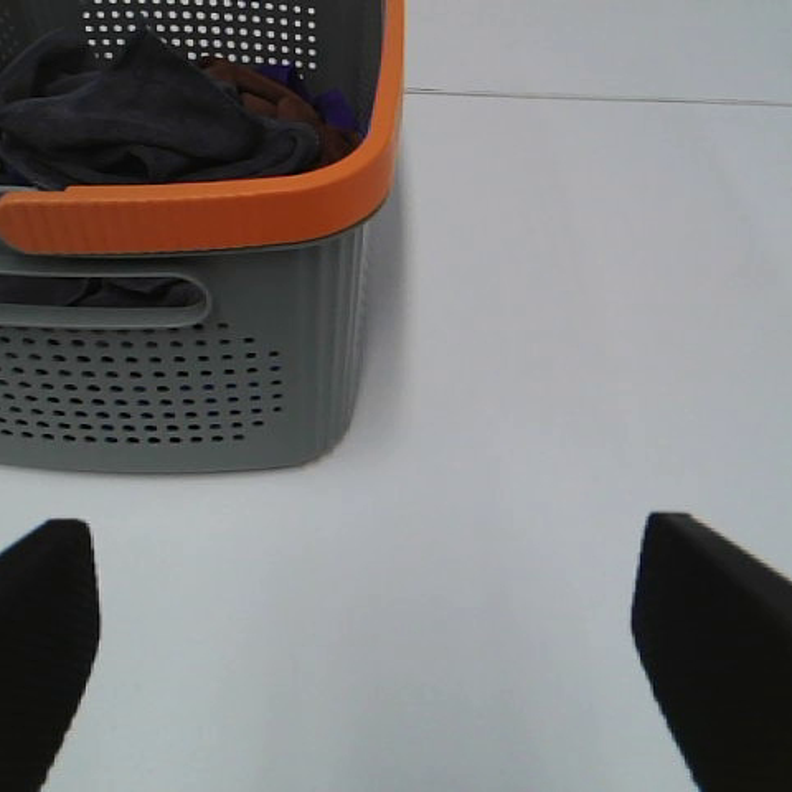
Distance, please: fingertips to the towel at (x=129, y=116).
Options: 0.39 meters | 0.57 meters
0.39 meters

